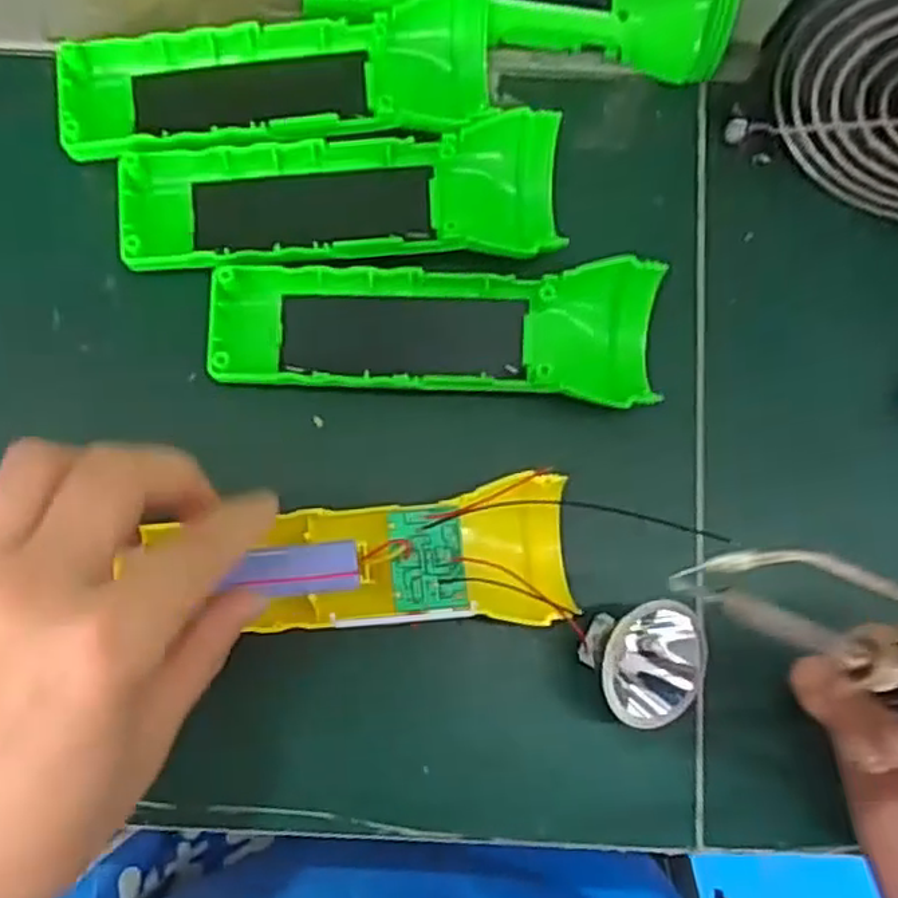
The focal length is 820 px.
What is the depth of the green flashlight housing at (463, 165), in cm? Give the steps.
Edge pixels: (119, 199), (553, 182)
True size ≈ 16.1 cm
Apparent size = √((553 − 119)² + (199 − 182)²) = 434 px
Distance = focal length × true size ÷ apparent size = 820 × 16.1 ÷ 434 = 30.4 cm
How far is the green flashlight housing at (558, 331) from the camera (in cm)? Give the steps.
Edge pixels: (208, 305), (649, 334)
True size ≈ 16.0 cm
Apparent size = √((649 − 208)² + (334 − 305)²) = 442 px
Distance = focal length × true size ÷ apparent size = 820 × 16.0 ÷ 442 = 29.7 cm
